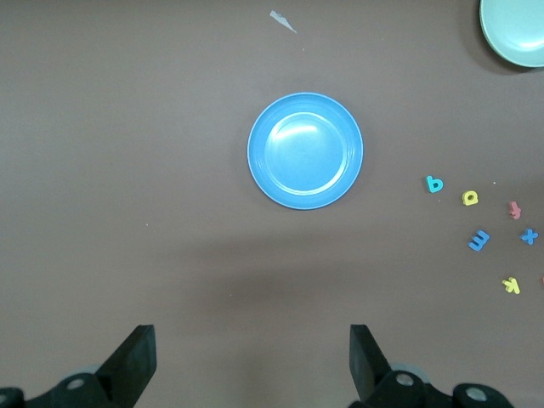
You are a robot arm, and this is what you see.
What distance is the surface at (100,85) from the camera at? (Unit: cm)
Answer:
56.3
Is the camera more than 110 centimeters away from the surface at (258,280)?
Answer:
No
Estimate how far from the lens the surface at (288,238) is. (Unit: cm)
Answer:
60.5
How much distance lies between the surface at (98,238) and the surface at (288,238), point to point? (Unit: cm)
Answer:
34.8
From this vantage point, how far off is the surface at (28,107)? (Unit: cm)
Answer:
56.5
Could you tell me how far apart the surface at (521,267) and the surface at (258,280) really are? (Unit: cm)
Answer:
50.1
